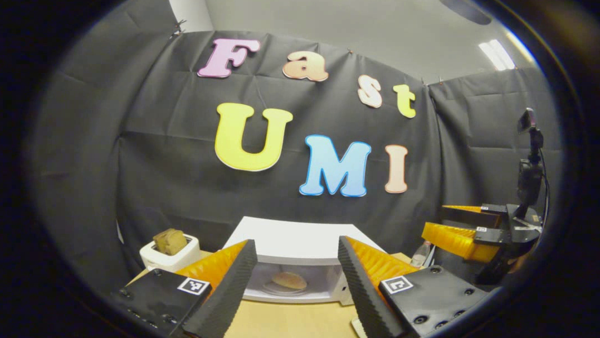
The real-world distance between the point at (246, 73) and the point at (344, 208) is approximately 95.7 cm.
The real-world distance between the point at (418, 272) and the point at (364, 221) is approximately 92.2 cm.
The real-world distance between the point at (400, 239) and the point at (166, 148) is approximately 139.0 cm.
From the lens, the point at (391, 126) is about 95.8 cm away.
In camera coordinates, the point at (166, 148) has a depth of 63.1 cm.
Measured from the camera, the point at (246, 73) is 78.1 cm away.
